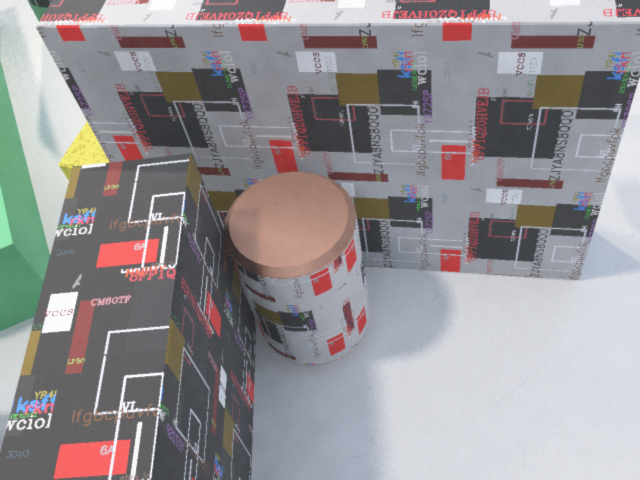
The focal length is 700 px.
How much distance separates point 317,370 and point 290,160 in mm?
136

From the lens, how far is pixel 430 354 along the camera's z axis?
444 mm

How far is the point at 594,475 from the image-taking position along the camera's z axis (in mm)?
388

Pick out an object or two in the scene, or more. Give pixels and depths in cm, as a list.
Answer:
- can (301, 265): 36.4 cm

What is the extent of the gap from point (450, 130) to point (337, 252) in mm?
88

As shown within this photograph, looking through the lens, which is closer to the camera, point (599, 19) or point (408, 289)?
point (599, 19)

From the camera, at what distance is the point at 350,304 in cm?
41.1

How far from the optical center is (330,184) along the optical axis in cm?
39.3

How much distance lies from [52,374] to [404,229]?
0.238m

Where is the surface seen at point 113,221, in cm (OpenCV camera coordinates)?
(-9.7, -0.9, 33.0)

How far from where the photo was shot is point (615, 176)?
0.508 meters

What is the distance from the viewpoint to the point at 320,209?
384 mm

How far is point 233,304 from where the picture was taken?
41.0 centimetres

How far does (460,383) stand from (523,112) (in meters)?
0.172

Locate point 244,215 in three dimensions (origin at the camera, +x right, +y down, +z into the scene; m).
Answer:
(-0.042, -0.014, 0.388)

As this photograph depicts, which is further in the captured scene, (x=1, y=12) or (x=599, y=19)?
(x=1, y=12)

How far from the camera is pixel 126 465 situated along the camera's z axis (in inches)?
10.15

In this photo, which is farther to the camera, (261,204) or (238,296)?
(238,296)
